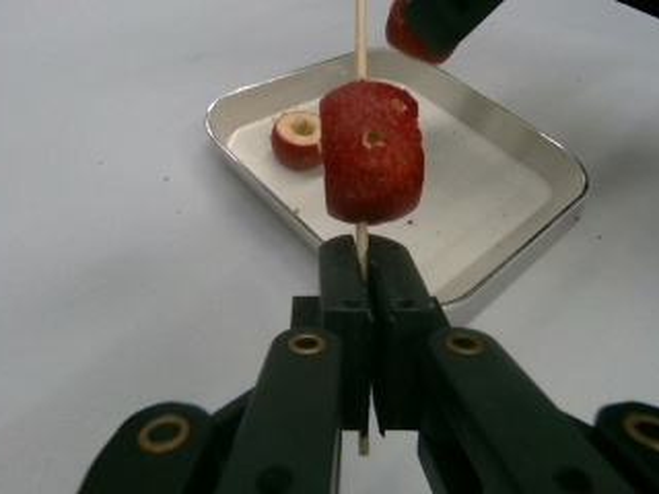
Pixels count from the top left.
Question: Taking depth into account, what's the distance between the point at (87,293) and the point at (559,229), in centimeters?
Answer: 21.4

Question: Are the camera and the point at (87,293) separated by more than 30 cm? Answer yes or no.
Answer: no

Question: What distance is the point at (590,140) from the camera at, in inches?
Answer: 11.1

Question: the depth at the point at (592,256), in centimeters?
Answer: 21.6

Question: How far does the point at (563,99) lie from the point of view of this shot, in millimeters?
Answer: 310

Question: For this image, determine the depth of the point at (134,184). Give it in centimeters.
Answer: 19.9

